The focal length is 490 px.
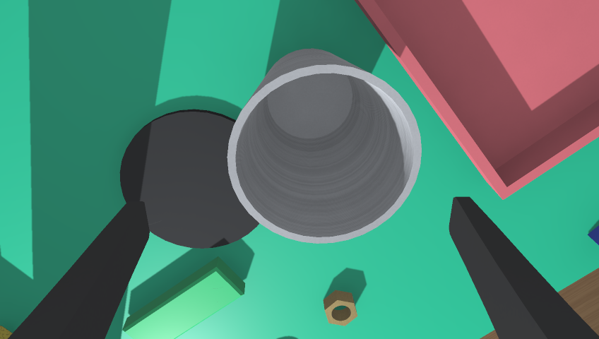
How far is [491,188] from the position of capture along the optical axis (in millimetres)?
289

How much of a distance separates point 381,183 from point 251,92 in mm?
92

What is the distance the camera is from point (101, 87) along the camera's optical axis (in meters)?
0.252

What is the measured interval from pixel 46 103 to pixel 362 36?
16.8 cm

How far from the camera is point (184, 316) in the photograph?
30.1 cm

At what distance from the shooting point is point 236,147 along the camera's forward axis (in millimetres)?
179

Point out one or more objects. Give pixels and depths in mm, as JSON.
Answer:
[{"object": "cup", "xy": [323, 150], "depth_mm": 254}, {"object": "nut", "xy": [343, 313], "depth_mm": 318}, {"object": "block", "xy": [186, 303], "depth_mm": 296}, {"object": "coaster", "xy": [186, 179], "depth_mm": 272}]

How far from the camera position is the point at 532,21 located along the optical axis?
0.246 meters

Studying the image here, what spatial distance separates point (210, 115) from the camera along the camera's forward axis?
25.7 cm

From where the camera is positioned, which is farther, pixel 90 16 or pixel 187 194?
pixel 187 194

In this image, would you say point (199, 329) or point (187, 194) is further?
point (199, 329)

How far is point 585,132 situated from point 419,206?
0.313ft

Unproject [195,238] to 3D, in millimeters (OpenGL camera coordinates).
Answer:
(-62, -41, -289)

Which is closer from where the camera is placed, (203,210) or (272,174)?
(272,174)

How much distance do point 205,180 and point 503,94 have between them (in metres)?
0.170

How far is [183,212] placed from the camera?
11.06 inches

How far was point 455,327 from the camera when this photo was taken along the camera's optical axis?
1.094 ft

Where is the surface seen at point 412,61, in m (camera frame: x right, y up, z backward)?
(0.054, 0.051, -0.232)
